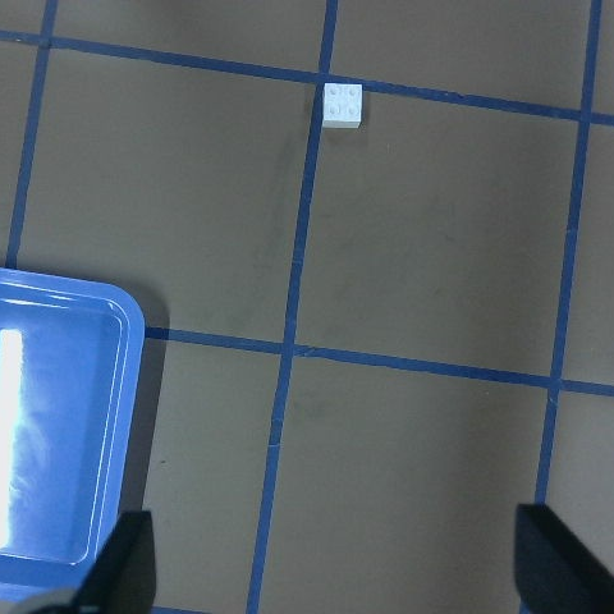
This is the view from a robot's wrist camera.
Not the length, the width: how wide is the block at (342, 96)? Answer in cm. 3.2
